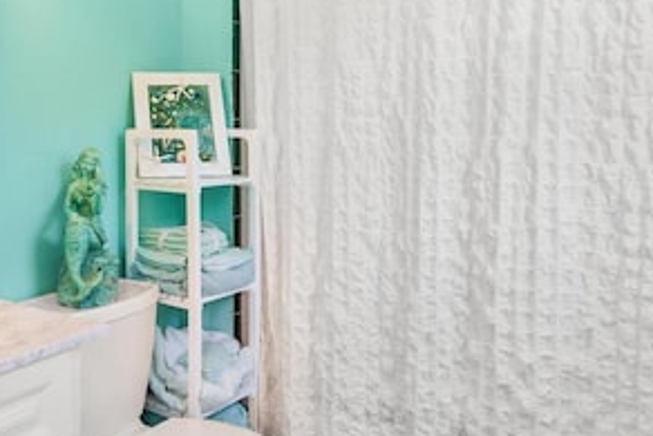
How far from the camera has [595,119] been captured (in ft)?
6.06

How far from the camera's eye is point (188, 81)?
7.06ft

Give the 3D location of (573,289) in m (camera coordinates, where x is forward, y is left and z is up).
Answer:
(1.90, -0.58, -0.16)

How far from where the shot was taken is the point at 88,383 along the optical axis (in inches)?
68.1

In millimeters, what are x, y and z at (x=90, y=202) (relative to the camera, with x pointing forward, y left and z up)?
(1830, 629, 39)

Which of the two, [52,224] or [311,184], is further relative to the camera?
[311,184]

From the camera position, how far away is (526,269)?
1.93m

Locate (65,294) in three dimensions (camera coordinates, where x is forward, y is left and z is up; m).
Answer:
(1.78, 0.67, -0.20)

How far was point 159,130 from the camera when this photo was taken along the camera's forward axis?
2060 millimetres

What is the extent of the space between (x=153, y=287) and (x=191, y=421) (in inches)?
14.4

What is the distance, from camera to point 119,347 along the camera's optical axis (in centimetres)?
181

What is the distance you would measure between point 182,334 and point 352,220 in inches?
24.3

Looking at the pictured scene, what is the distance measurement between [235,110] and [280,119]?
0.70ft

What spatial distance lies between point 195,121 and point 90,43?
410 mm

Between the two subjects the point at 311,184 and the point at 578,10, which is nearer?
the point at 578,10

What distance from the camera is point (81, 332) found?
1323mm

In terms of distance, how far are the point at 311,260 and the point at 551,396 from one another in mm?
711

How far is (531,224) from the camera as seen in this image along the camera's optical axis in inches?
75.5

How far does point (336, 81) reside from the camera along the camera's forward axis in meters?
2.12

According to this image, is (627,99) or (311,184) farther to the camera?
(311,184)

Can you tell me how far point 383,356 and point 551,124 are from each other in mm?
779
